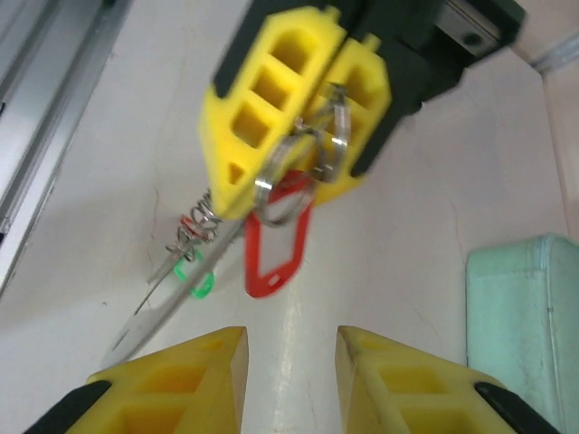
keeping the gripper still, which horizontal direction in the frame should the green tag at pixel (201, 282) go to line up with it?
right
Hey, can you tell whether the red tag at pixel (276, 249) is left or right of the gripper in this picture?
left
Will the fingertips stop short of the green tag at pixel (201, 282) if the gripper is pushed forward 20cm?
no
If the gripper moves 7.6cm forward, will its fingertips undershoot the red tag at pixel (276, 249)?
yes
